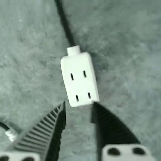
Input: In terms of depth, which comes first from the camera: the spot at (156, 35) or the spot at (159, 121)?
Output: spot at (156, 35)
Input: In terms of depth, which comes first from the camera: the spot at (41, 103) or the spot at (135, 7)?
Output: spot at (135, 7)
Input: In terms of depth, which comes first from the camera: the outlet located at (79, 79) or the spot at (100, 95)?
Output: outlet located at (79, 79)
